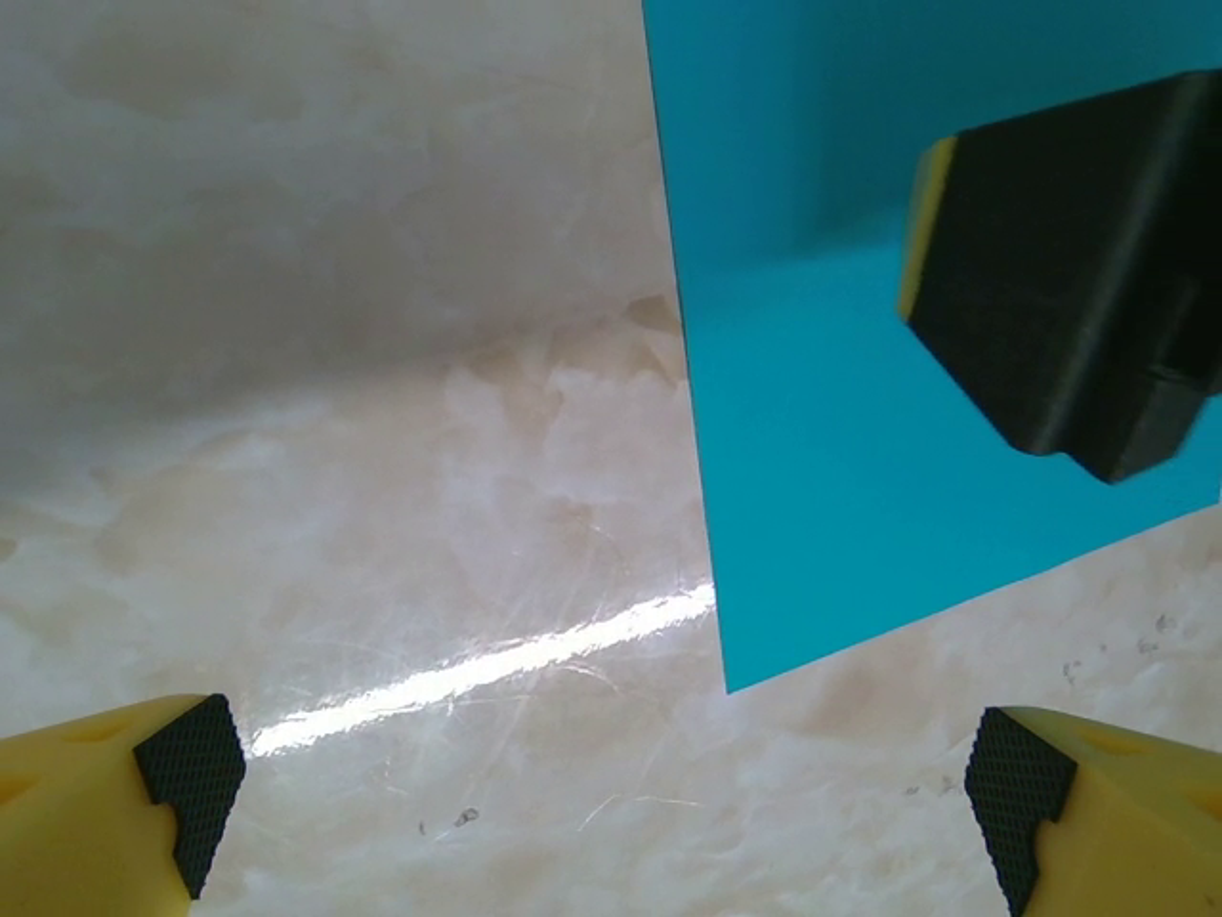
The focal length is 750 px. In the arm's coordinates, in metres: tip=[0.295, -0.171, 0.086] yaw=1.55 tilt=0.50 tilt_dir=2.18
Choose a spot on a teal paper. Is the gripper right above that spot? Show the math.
Teal paper: pixel (867, 501)
Spot straight below the gripper: (464, 573)
Error right in the image ≈ 0.107 m
Error up in the image ≈ 0.007 m
Image right, in the arm's axes = (cos(yaw), sin(yaw)) = (cos(1.55), sin(1.55)) = (0.021, 1.000)
Image up, in the arm's axes = (-sin(yaw), cos(yaw)) = (-1.000, 0.021)
Move = error right · image right + error up · image up = 0.107 · (0.021, 1.000) + 0.007 · (-1.000, 0.021) = (-0.005, 0.107) m
Goal = tip + move = (0.295, -0.171) + (-0.005, 0.107) = (0.290, -0.064) m
Length of the move = √((-0.005)² + 0.107²) = 0.107 m
Lined up (within 0.02 m)? 0.107 ≥ 0.02, so no
